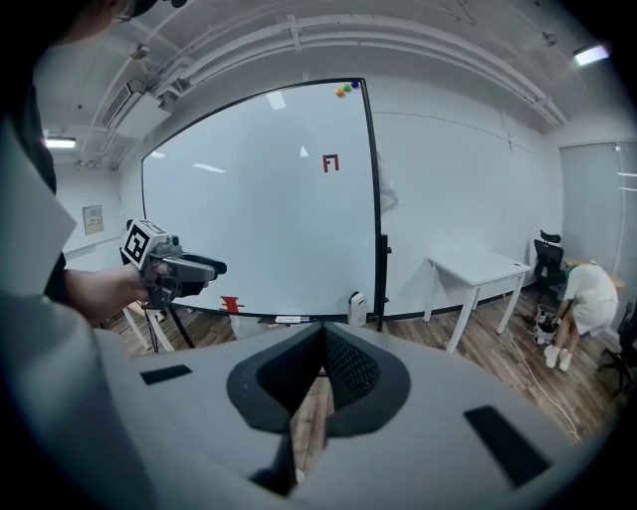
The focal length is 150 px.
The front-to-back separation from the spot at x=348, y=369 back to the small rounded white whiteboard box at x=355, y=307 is 17.1 inches.
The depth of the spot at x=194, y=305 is 26.3 inches.
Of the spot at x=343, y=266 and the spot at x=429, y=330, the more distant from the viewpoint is the spot at x=429, y=330.
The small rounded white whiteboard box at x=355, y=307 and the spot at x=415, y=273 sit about 50.2 inches from each other.
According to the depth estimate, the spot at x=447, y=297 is 57.6 inches from the camera.
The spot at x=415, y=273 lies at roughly 56.3 inches from the camera.
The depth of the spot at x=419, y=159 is 45.7 inches.
